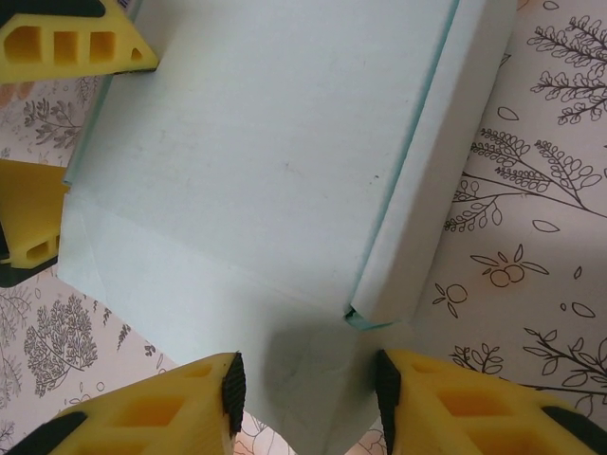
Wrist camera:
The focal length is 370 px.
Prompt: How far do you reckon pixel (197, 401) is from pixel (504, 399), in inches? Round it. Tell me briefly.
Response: The distance is about 2 inches.

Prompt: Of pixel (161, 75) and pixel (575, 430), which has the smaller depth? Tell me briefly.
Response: Pixel (575, 430) is closer to the camera.

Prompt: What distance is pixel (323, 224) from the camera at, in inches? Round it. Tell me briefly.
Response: It's about 4 inches away.

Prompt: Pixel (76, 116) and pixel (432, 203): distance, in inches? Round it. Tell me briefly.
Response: It's about 10 inches.

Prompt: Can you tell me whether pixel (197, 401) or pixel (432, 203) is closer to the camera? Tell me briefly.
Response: The nearer one is pixel (197, 401).

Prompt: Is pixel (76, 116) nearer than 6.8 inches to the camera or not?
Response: No.

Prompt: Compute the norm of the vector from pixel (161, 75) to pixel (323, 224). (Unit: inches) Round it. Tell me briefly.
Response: It comes to 4 inches.

